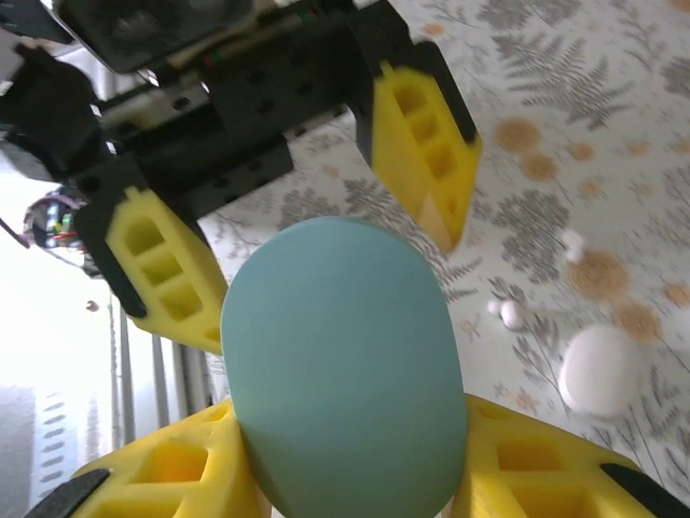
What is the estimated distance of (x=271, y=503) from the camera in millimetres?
55

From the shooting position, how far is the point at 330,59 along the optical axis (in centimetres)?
14.7

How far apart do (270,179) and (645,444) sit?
279mm

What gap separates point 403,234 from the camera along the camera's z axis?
0.361 meters

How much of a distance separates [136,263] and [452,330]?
3.90 inches

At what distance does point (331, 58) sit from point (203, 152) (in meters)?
0.057

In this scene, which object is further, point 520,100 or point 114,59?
point 520,100

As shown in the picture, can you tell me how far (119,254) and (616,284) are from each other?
0.324 m

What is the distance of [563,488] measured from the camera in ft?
0.186

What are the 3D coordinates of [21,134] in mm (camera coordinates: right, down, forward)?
(-257, -97, 326)

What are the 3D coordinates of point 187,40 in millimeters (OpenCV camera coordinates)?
(-37, -50, 96)

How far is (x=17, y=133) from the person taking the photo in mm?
325

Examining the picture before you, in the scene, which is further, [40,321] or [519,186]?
[40,321]

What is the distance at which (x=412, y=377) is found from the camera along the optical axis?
67 millimetres

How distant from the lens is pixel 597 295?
30.8cm

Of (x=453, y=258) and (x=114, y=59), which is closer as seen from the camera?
(x=114, y=59)

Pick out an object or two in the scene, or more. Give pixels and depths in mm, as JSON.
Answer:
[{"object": "blue case", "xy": [343, 377], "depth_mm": 68}, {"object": "white case", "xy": [605, 369], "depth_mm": 261}]

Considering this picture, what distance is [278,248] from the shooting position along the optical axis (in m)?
0.068
